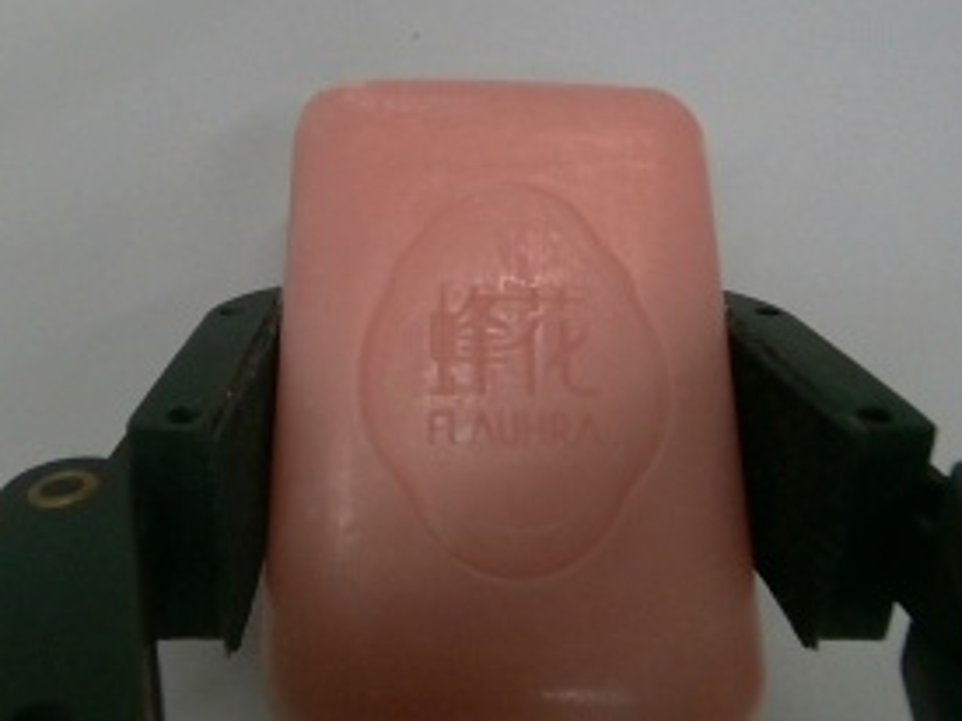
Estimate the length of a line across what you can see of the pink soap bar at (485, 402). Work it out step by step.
Real size ≈ 4.4 cm
Endpoints: (281, 402), (729, 402)
Size in the image = 729 - 281 = 448 px
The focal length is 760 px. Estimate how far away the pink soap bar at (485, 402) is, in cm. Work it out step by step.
Distance = focal length * real size / size in the image = 760 * 4.4 / 448 = 7.5 cm
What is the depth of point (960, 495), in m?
0.06
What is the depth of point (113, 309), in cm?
11.3
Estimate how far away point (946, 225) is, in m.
0.12
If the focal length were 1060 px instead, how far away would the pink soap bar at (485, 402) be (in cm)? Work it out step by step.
Distance = focal length * real size / size in the image = 1060 * 4.4 / 448 = 10.4 cm
